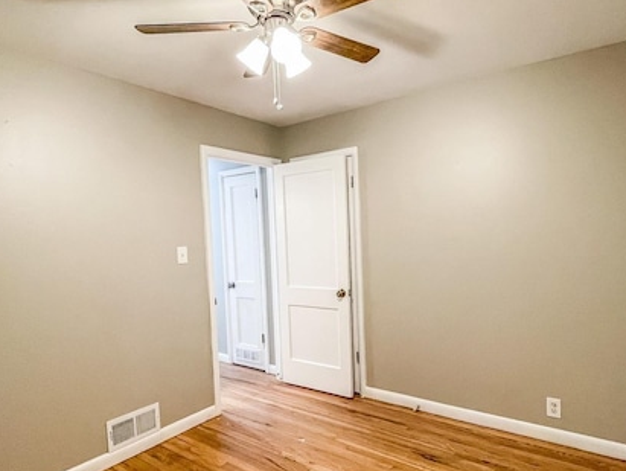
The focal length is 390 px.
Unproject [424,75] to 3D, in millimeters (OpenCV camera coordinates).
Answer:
(769, -1082, 2689)

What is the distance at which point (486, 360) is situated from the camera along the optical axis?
267 centimetres

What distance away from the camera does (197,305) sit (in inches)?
120

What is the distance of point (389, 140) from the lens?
315 cm

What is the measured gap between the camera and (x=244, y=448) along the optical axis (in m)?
2.57

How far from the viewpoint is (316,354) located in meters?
3.55

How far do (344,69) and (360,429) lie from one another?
248 cm

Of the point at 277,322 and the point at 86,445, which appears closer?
the point at 86,445

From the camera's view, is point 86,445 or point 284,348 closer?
point 86,445

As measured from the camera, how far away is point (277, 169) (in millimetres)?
3738

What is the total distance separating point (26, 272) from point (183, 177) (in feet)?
3.86

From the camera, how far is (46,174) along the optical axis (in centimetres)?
233

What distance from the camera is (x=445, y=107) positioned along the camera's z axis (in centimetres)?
285

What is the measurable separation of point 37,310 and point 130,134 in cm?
123

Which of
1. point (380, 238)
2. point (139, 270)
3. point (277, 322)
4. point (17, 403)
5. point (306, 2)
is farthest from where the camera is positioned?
point (277, 322)

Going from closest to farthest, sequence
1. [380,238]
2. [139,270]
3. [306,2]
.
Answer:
[306,2]
[139,270]
[380,238]

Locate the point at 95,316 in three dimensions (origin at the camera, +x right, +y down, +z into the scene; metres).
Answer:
(-1.34, 0.51, 2.47)

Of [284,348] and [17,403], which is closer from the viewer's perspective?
[17,403]

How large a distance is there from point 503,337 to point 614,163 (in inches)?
49.9

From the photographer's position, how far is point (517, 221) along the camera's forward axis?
2.55 m

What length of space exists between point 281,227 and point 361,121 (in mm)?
1218

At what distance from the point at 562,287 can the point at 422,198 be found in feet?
3.69

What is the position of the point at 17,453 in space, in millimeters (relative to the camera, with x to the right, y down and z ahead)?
(-1579, 1177, 2124)
